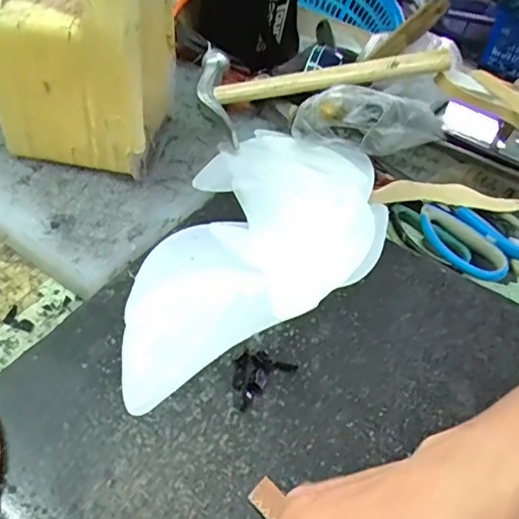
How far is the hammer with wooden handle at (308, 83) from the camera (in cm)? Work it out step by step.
Endpoints: (201, 63), (450, 67)
Actual span: about 23.5 cm
Span in the image = sqrt((450 - 201)^2 + (67 - 63)^2) = 249 px
Focal length: about 540 px
Distance = focal length * actual span / span in the image = 540 * 23.5 / 249 = 51.0 cm
